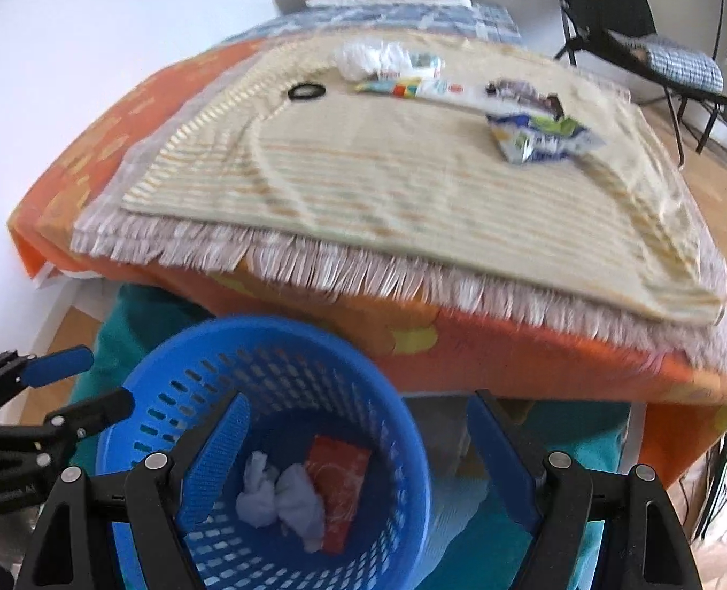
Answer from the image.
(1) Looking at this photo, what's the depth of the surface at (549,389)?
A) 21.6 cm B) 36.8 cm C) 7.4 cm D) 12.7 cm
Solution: A
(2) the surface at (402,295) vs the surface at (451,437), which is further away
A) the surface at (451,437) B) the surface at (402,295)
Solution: A
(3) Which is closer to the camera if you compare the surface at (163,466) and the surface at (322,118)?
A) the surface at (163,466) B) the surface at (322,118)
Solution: A
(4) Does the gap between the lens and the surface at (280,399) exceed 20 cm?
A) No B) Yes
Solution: B
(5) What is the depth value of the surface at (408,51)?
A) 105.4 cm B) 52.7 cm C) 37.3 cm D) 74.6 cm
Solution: C
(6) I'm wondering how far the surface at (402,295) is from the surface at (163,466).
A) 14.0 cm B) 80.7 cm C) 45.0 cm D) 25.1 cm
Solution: A
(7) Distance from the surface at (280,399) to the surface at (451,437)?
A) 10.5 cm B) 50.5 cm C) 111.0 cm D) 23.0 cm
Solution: D
